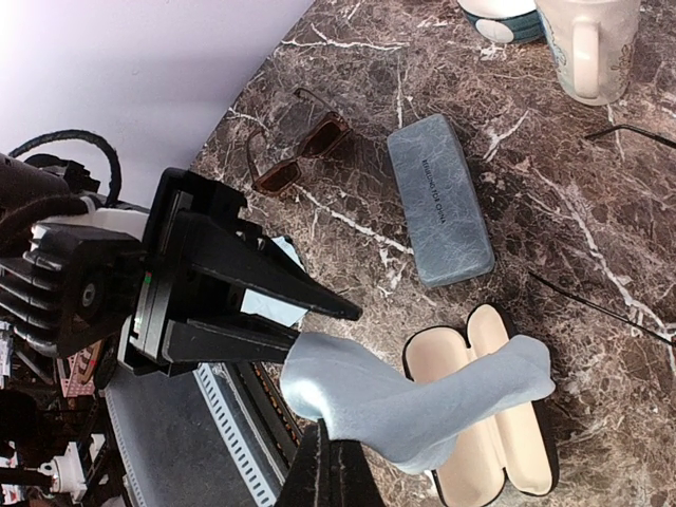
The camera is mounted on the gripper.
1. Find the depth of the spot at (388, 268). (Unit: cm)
35.9
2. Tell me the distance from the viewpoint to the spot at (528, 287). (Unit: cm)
27.3
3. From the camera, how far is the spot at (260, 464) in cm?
39.2
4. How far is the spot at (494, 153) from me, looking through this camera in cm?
31.6
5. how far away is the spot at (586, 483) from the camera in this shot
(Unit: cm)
19.8
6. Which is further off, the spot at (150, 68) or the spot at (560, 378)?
spot at (150, 68)
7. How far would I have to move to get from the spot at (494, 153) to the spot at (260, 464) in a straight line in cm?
43.9
